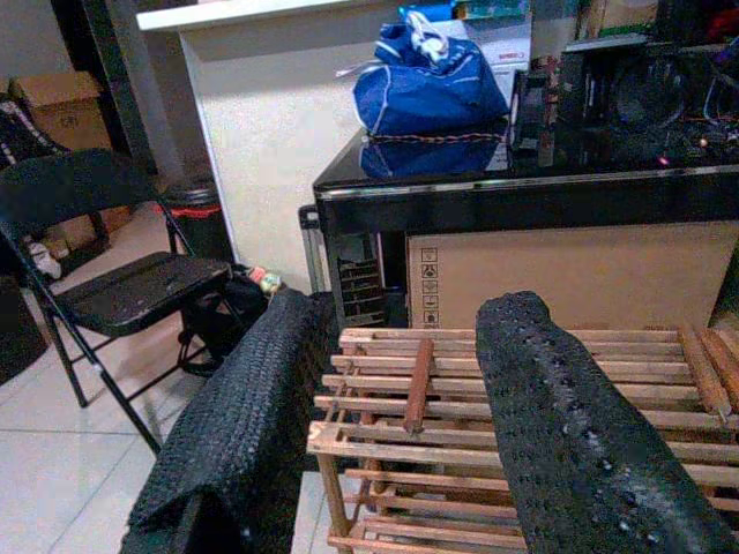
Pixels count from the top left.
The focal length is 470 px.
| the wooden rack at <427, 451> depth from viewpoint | 50.7 cm. |
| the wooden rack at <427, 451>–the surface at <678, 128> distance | 57.9 cm. |
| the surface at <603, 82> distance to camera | 74.8 cm. |
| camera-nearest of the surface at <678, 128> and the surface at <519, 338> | The surface at <519, 338>. |
